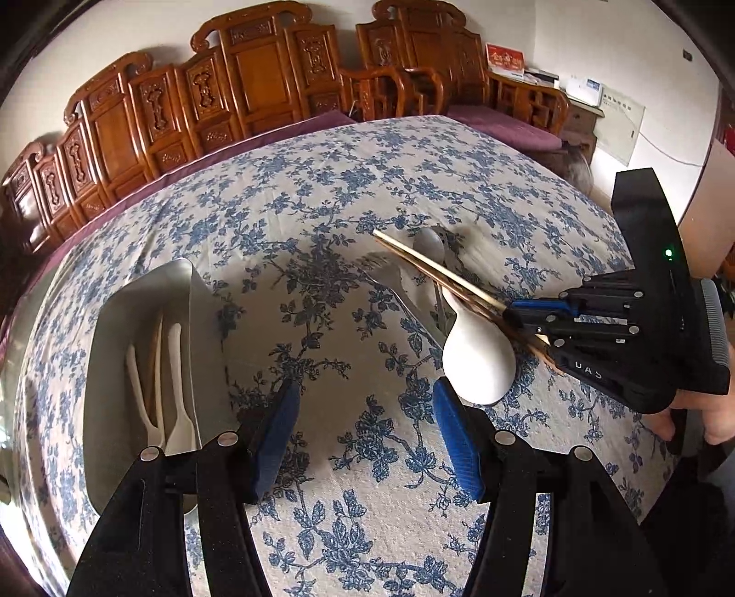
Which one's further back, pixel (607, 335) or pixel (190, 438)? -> pixel (190, 438)
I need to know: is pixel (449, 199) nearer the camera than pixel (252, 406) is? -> no
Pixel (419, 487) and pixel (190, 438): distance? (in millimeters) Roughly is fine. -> 164
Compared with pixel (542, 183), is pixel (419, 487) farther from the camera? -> no
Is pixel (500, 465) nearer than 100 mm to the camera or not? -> yes
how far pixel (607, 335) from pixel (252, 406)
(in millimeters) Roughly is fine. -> 240
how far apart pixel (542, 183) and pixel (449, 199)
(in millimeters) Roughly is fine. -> 201
